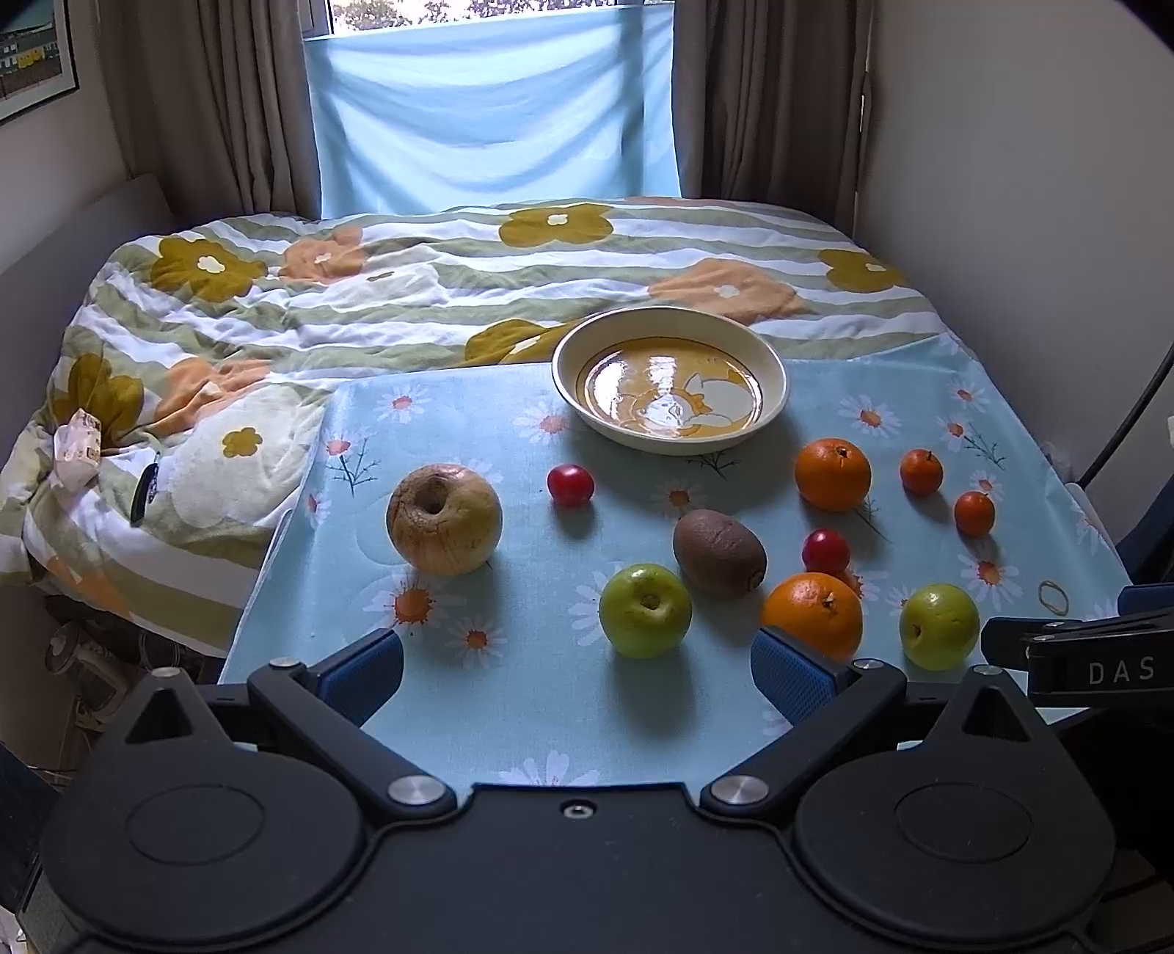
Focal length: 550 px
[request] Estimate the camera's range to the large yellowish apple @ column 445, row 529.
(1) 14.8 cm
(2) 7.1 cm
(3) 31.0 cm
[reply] (3) 31.0 cm
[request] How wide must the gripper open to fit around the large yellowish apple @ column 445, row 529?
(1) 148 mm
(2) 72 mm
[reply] (2) 72 mm
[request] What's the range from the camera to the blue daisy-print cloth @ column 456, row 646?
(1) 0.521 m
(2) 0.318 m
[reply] (2) 0.318 m
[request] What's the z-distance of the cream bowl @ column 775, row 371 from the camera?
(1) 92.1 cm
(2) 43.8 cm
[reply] (2) 43.8 cm
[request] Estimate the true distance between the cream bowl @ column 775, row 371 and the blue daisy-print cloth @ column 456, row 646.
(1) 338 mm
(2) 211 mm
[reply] (1) 338 mm
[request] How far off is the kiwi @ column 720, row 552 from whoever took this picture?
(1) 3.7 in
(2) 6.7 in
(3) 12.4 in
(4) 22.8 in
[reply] (3) 12.4 in
